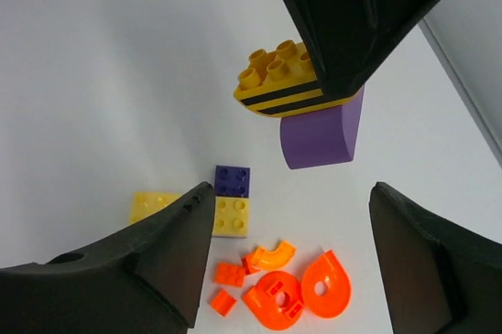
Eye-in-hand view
Is the thin purple lego at (317, 137) found to the left or right of the yellow brick at (232, 210) in this wrist-cam image? Answer: right
From the gripper's fingertips, is the purple brick at (232, 178) farther than 50cm away in a straight line? (Y/N) Answer: N
Along the camera's depth axis, is the thin purple lego at (317, 137) farther or closer than the yellow brick at (232, 210)? Answer: closer
Down or up in the picture: which way must the yellow brick at (232, 210) go to end up at the thin purple lego at (317, 137)? Answer: up
